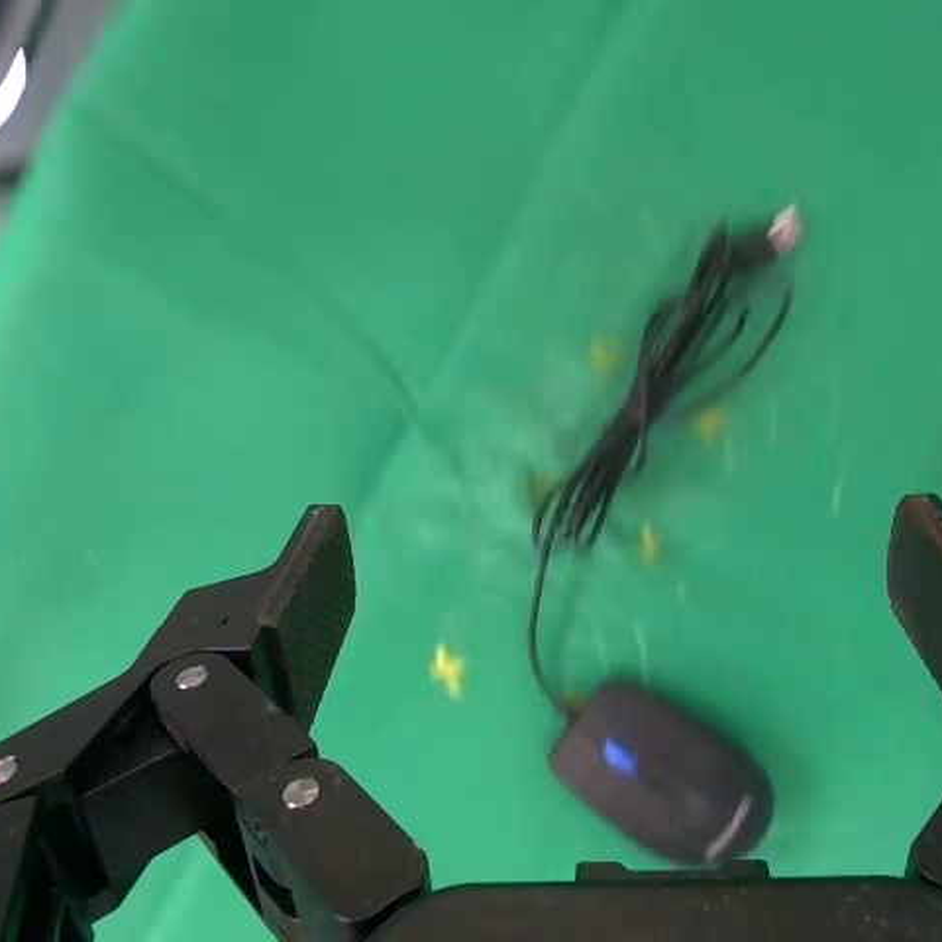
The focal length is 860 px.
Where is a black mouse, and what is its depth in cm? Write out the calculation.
Location: (660, 774)
Edges: (630, 835), (702, 722)
Apparent span = sqrt((702 - 630)**2 + (835 - 722)**2) = 134 px
Actual span ~ 5.6 cm
Depth = focal length * actual span / apparent span = 860 * 5.6 / 134 = 35.9 cm
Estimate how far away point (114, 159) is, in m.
0.285
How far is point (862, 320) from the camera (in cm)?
36.0
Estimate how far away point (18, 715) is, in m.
0.312
